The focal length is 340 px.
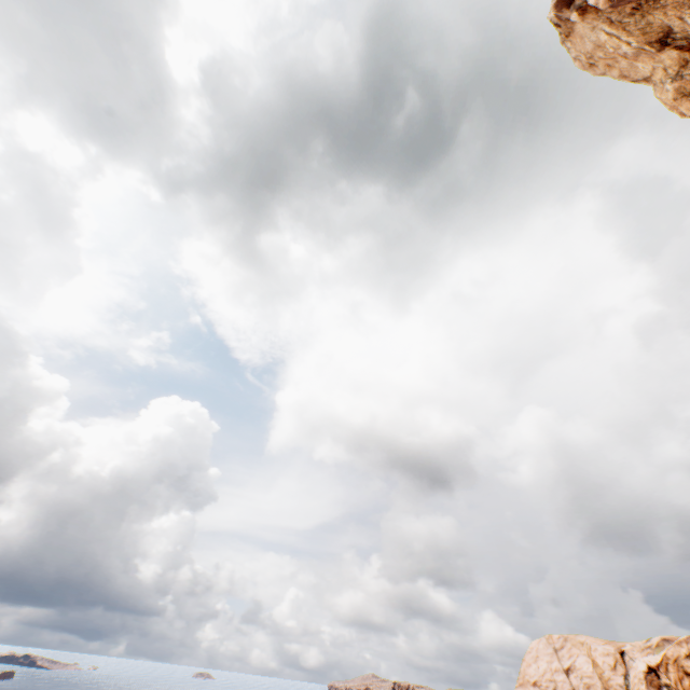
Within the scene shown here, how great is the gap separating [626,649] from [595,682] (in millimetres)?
8766

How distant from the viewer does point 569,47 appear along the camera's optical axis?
60.6 feet

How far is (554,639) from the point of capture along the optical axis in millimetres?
76375

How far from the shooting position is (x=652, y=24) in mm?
13406

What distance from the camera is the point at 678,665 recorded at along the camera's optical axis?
45.5 m

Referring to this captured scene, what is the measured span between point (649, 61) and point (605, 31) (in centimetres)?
239

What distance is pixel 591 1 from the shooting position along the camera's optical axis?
27.1 feet

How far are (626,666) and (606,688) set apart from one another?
5632 mm

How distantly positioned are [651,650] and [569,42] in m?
89.5

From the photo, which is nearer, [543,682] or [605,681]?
[605,681]

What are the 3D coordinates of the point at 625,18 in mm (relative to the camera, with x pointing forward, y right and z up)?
(13852, 11276, 13094)

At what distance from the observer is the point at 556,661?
237 ft

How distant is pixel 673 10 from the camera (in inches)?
484

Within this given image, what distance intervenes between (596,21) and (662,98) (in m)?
5.12

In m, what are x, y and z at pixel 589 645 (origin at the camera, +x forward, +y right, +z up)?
(68.44, 48.44, -59.56)

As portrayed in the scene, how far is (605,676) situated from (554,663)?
37.8 feet

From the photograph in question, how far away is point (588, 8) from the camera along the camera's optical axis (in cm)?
1438

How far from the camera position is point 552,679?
7031 cm

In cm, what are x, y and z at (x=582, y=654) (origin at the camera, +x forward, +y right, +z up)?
(6988, 4815, -6278)
